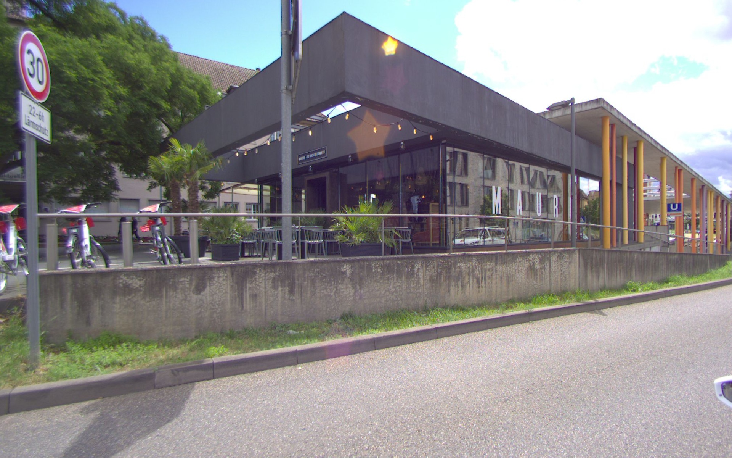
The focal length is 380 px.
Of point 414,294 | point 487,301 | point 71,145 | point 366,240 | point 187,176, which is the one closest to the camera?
point 414,294

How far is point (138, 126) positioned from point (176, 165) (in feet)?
18.6

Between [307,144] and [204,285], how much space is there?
9.73 metres

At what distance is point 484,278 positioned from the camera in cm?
721

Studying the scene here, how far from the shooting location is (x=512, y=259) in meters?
7.56

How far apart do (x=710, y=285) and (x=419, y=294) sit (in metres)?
9.11

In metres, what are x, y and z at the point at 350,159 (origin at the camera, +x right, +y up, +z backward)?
(-0.63, 2.39, -12.97)

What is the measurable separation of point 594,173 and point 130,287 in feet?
64.8

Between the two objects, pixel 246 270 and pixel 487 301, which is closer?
pixel 246 270

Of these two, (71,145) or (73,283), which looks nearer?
(73,283)

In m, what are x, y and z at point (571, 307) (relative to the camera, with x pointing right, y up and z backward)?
(3.71, -1.33, -6.87)

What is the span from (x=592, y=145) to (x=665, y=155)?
11.7 metres

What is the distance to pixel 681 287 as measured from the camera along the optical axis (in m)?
9.44

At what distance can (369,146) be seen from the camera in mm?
11573

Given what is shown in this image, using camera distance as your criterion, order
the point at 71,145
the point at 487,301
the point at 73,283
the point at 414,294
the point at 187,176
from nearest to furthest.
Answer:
1. the point at 73,283
2. the point at 414,294
3. the point at 487,301
4. the point at 187,176
5. the point at 71,145

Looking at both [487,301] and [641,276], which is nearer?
[487,301]

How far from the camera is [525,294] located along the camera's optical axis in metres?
7.64

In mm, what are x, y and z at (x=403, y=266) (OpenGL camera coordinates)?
(584, -569, -6324)

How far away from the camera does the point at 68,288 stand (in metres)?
4.20

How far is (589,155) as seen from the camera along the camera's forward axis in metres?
17.3

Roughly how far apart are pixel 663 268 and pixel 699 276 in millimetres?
940

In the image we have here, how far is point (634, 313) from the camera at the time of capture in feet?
21.7

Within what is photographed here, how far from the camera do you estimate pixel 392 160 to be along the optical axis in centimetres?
1343
